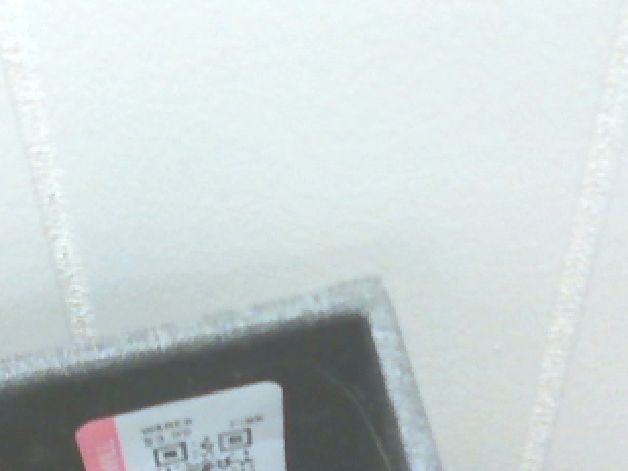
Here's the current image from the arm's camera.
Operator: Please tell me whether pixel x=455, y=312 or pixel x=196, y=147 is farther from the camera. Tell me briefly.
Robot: Pixel x=455, y=312, it's more distant.
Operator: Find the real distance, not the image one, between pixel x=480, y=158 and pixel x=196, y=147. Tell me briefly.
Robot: Close to 4.3 centimetres.
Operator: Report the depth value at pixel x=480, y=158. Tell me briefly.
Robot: Pixel x=480, y=158 sits about 18.8 centimetres away.
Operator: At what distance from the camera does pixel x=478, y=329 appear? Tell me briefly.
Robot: That's 21.6 centimetres.
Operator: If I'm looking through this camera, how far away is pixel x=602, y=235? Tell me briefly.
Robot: About 20.1 centimetres from the camera.
